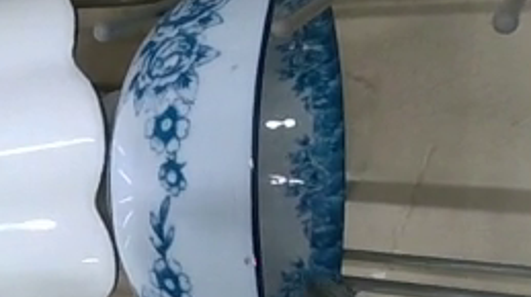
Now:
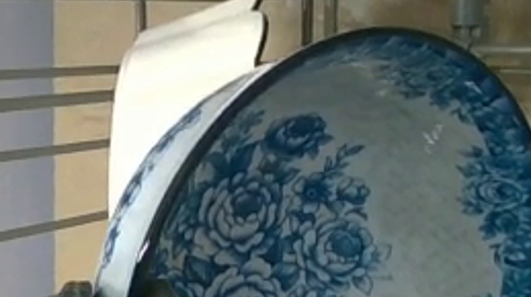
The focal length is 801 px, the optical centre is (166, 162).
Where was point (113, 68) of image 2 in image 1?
out of view
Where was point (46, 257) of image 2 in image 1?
out of view
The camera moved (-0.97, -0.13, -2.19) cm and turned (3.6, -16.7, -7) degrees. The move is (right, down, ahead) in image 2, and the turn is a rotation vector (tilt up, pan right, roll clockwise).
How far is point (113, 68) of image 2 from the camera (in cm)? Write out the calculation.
In image 1: out of view, so can't triangulate
Estimated depth ~ 45.8 cm
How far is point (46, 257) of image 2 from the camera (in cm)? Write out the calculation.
In image 1: out of view, so can't triangulate
Estimated depth ~ 55.0 cm
